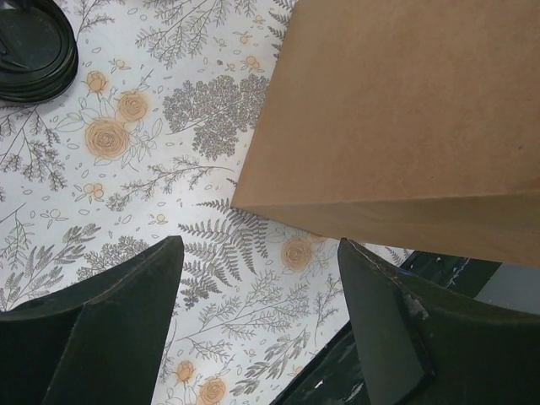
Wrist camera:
The range from the camera to the point at column 298, row 179 is 240 mm.
The range from the camera to the point at column 371, row 373 is 105 mm.
The range from the camera to the point at column 142, row 83 is 334 mm.
